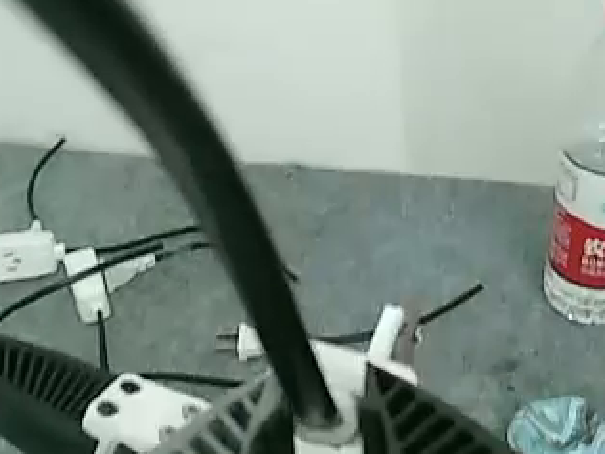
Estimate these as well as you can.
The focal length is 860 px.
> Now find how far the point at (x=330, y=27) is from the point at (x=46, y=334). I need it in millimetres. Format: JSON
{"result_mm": 286}
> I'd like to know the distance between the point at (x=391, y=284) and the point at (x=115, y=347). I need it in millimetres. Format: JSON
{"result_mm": 178}
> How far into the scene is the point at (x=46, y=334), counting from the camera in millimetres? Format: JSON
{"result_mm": 555}
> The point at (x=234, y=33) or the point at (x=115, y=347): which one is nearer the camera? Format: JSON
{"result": "point at (x=115, y=347)"}
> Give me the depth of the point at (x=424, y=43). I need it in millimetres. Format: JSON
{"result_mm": 633}
